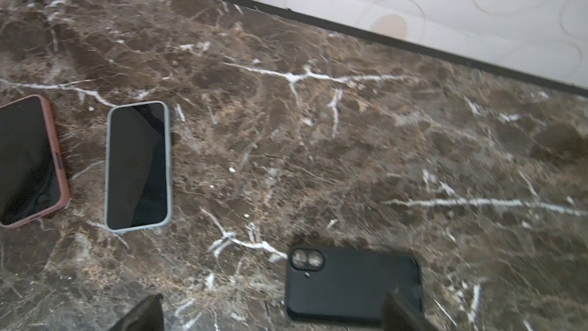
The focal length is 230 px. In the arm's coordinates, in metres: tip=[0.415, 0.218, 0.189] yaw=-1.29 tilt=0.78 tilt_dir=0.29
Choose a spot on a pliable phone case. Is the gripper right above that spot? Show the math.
Pliable phone case: at (339, 292)
Spot straight below the gripper: (271, 273)
Offset right in the picture ≈ 0.074 m
Offset up in the picture ≈ -0.018 m
Picture right, in the arm's axes = (cos(yaw), sin(yaw)) = (cos(-1.29), sin(-1.29)) = (0.277, -0.961)
Picture up, in the arm's axes = (-sin(yaw), cos(yaw)) = (0.961, 0.277)
Move = offset right × picture right + offset up × picture up = 0.074 × (0.277, -0.961) + (-0.018) × (0.961, 0.277) = (0.003, -0.076) m
New position = tip + move = (0.415, 0.218) + (0.003, -0.076) = (0.418, 0.142) m
Length of the move = √(0.003² + (-0.076)²) = 0.076 m
Lined up (within 0.02 m)? 0.076 ≥ 0.02, so no
